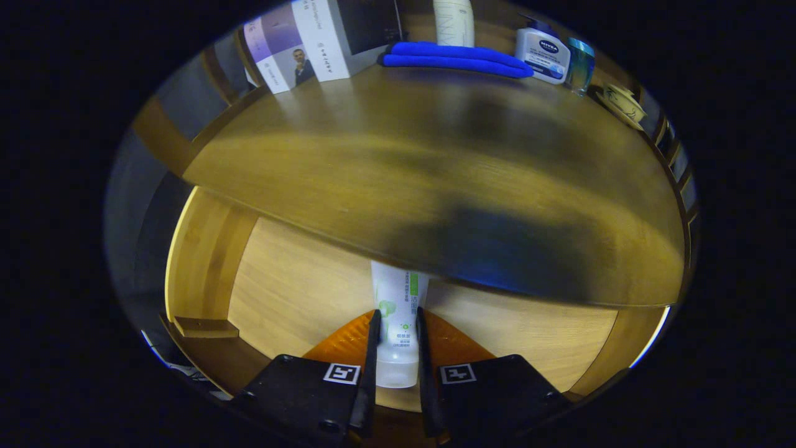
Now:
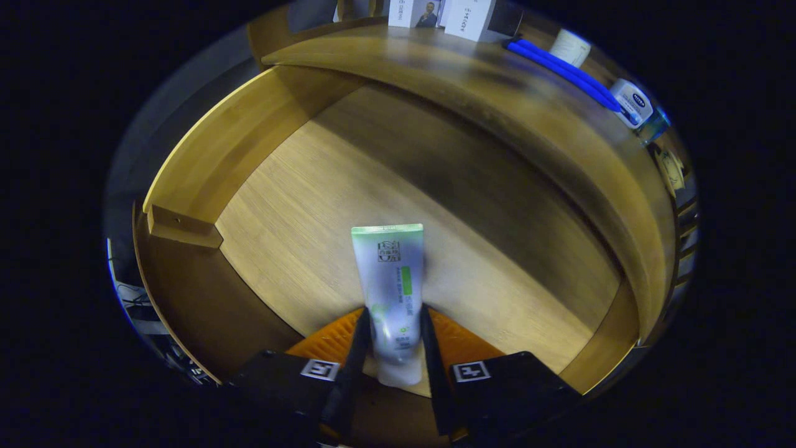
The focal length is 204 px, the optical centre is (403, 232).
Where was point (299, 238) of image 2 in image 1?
[289, 321]
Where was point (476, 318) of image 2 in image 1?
hidden
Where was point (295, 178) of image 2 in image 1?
[267, 273]
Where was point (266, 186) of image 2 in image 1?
[250, 284]
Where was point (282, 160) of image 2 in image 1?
[252, 258]
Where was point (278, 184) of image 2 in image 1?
[257, 281]
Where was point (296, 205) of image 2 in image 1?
[277, 296]
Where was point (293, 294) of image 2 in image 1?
hidden
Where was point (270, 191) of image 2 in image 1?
[254, 287]
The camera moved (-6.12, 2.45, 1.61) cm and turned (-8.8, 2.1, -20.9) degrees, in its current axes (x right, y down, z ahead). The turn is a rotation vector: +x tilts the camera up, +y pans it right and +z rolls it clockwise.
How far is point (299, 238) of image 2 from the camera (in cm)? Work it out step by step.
Same point in image 1: (289, 321)
Lens distortion: too large to triangulate
Estimated depth ≈ 15.9 cm
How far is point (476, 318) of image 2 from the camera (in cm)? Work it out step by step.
Same point in image 1: hidden, so can't triangulate
Estimated depth ≈ 15.2 cm
